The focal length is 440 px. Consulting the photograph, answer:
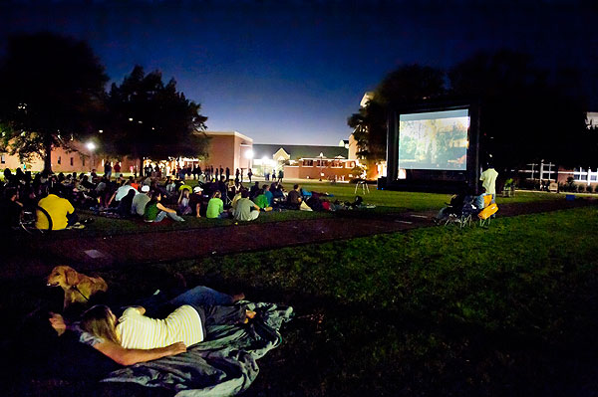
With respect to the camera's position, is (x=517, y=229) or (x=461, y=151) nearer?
(x=461, y=151)

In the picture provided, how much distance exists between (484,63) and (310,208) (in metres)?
27.7

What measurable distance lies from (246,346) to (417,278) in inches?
150

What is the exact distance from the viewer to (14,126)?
142ft

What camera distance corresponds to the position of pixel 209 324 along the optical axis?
4.60 metres

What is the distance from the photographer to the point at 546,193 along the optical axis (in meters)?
40.0

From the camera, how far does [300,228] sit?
1262 centimetres

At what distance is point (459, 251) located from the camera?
9.77 metres

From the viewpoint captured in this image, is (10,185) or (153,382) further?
(10,185)

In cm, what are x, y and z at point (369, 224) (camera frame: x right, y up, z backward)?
(223, -82, -1409)

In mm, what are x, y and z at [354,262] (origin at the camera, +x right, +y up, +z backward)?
(1038, -1197, -8336)

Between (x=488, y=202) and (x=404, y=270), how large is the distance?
7.72 meters

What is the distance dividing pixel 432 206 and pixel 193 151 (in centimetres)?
3898

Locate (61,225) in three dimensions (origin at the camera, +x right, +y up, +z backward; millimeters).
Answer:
(-5800, -657, -10844)

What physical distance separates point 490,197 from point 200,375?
12684 mm

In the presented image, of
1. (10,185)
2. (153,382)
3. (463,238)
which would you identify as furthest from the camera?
(10,185)

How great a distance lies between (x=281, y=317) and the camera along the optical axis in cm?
512

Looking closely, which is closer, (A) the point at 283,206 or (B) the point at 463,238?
(B) the point at 463,238

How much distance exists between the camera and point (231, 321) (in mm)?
4723

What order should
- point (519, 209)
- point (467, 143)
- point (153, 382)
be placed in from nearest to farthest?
point (153, 382) → point (467, 143) → point (519, 209)

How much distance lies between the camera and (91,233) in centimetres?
1060

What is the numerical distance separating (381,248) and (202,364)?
6.64 metres

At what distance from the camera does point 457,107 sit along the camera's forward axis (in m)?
6.39
